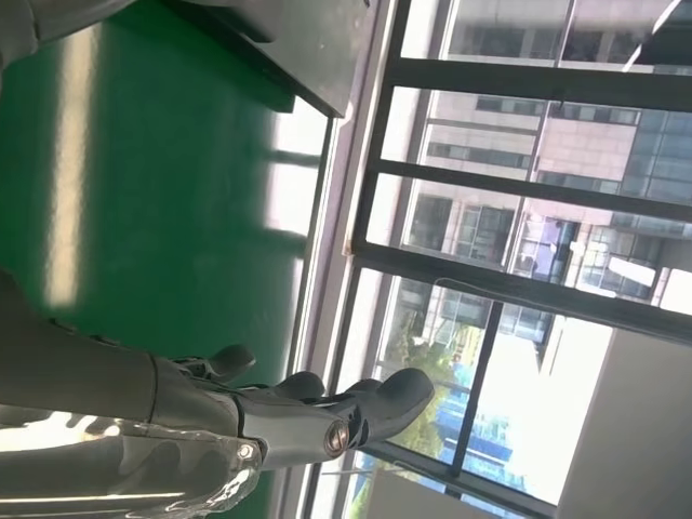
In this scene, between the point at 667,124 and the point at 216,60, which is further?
the point at 667,124

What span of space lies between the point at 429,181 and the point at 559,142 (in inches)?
29.23

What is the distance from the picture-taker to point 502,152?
2.848 m

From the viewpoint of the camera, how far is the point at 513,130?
2.837 metres

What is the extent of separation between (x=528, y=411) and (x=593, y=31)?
2193 millimetres

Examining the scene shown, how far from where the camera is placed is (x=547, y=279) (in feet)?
8.872

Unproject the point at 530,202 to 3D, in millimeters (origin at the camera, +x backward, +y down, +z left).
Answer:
(-2769, -324, -1047)

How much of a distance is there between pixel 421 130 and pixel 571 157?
2.883 feet

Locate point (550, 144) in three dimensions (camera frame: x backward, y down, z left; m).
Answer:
(-2.760, -0.655, -1.157)

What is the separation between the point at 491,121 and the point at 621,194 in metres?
0.810

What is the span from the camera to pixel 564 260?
267.8 centimetres

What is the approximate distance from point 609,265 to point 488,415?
1.079 m

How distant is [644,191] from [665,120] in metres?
0.384

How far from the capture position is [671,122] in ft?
8.407

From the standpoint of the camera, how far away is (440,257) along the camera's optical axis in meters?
2.922

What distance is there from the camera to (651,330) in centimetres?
245.1

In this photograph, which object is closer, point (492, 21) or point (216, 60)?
point (216, 60)

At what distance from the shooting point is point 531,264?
2743mm

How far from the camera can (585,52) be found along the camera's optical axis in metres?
2.778

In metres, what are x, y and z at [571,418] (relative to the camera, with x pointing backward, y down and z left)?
(-2.655, 0.880, -1.232)
